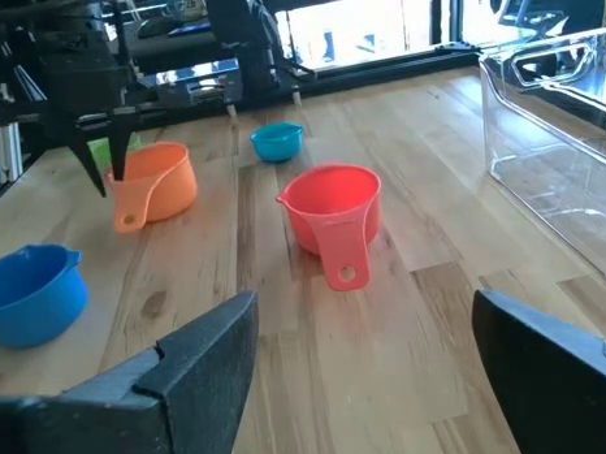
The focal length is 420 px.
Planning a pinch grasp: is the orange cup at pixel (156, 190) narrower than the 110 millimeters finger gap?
yes
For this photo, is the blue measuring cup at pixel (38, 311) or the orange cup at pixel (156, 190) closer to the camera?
blue measuring cup
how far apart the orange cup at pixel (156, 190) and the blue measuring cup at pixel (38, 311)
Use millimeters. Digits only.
153
